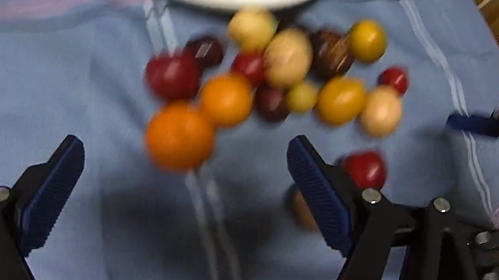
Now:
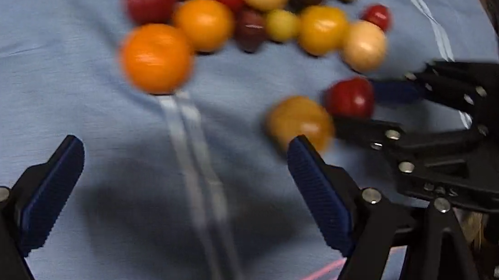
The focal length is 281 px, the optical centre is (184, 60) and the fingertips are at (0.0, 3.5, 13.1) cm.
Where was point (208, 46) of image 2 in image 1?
[228, 123]
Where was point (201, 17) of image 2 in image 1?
[223, 98]
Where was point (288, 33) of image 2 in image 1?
[307, 104]
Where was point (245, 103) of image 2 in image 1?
[263, 178]
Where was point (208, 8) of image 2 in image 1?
[230, 88]
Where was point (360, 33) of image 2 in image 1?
[378, 102]
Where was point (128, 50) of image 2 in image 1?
[150, 130]
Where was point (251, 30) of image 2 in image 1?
[272, 108]
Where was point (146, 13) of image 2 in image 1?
[168, 92]
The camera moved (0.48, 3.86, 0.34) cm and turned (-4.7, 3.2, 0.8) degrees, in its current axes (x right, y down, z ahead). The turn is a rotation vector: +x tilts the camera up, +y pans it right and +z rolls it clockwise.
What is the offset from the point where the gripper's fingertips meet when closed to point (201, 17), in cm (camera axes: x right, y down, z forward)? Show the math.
Same point in image 1: (223, 98)
Lens distortion: small
Without the rotation = (223, 98) rotated by (4.7, -3.2, -0.8) degrees = (207, 74)
Disparity in y = 74 - 17 = 57 px
Pixels from centre = 74 - 60 = 14 px
Depth = (focal length · move down - pixels from centre · move ahead) / disparity = (281 · 3.86 - 14 · 0.34) / 57 = (1084.66 - 4.76) / 57 = 1079.9 / 57 = 18.9 cm
Right of the camera = (x - centre x) · depth / focal length = (201 - 184) · 18.9 / 281 = 1.1 cm
Down from the camera = (y - centre y) · depth / focal length = (17 - 60) · 18.9 / 281 = -2.9 cm
Offset = (right, down, depth) - fingertips = (1.1, -2.9, 18.9) - (0.0, 3.5, 13.1) = (1.1, -6.4, 5.8) cm
If I closed now, would that point be between the fingertips? no
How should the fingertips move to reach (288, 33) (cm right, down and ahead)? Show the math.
Same point in image 1: (307, 104)
Lens distortion: too large to triangulate
Depth by eye ≈ 20.4 cm
Right of the camera ≈ 7.9 cm
Down from the camera ≈ -2.1 cm
Offset = (right, down, depth) - fingertips = (7.9, -2.1, 20.4) - (0.0, 3.5, 13.1) = (7.9, -5.6, 7.3) cm
If I closed now, would that point be between the fingertips? no
